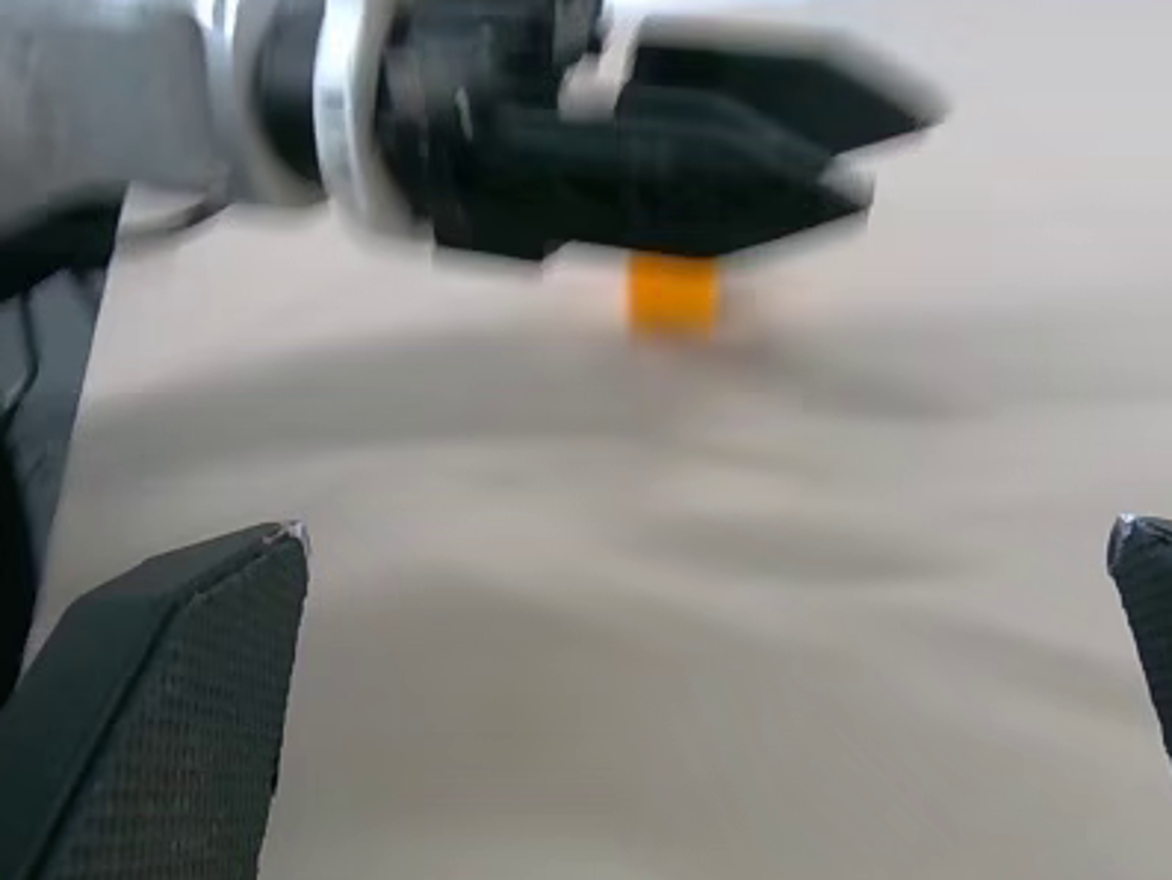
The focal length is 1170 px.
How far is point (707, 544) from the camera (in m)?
0.32
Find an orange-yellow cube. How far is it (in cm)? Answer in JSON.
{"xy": [668, 290], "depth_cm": 39.0}
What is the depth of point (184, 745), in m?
0.07
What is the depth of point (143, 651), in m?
0.07
